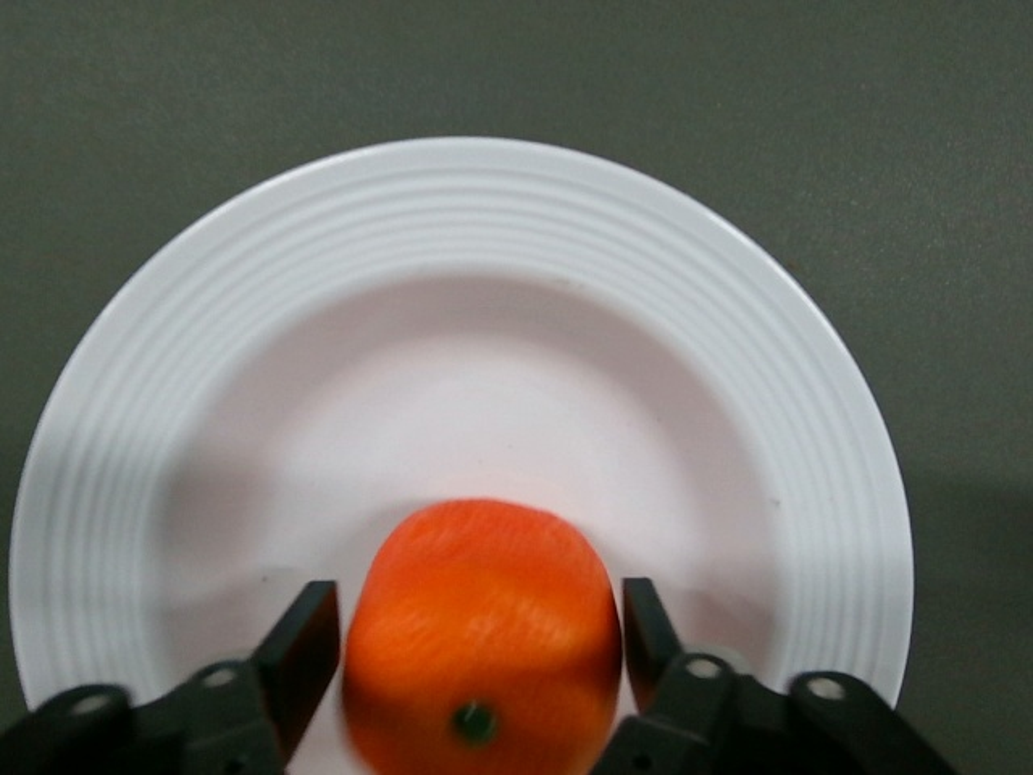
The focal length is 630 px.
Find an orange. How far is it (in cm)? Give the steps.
Position in the image: (480, 635)
Opposite edges: (347, 636), (618, 636)
Span in pixels = 618 − 347 = 271 px
Actual span ≈ 5.9 cm
Depth = focal length × actual span / span in pixels = 630 × 5.9 / 271 = 13.7 cm
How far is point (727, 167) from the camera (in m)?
0.182
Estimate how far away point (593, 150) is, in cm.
18.1
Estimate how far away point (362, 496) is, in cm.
17.9
